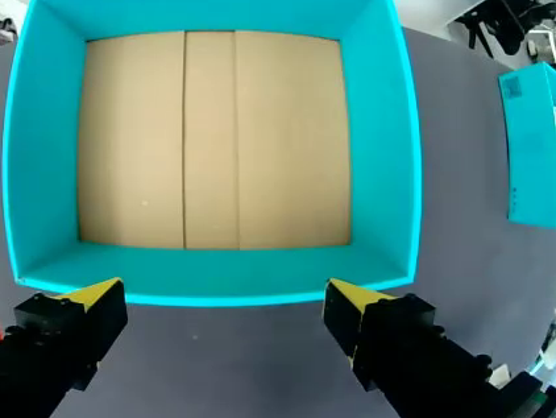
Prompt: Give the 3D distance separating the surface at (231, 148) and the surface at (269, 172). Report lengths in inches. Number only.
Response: 2.1

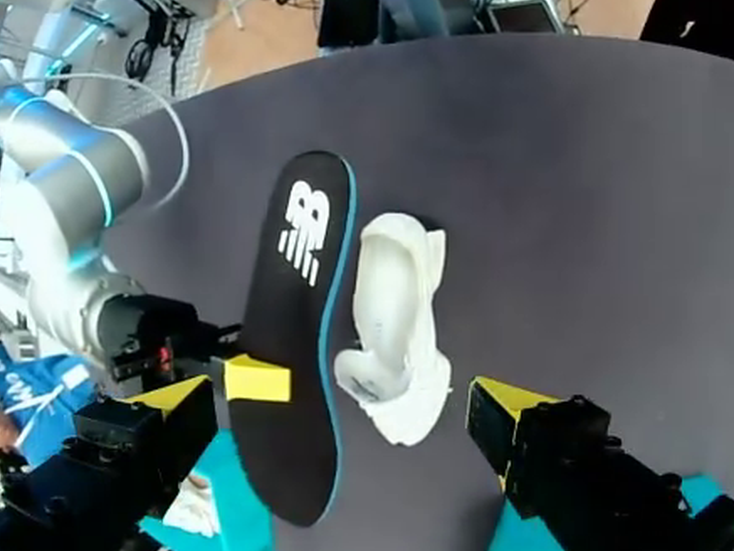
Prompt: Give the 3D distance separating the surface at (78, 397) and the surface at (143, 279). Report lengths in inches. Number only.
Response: 31.8

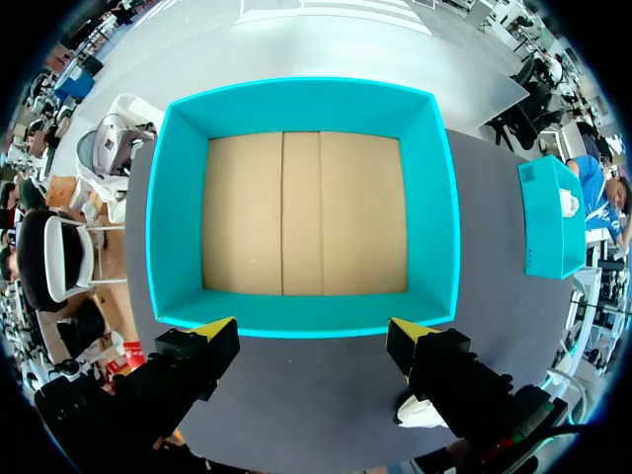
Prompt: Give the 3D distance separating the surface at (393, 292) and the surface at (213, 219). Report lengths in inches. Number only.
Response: 13.1

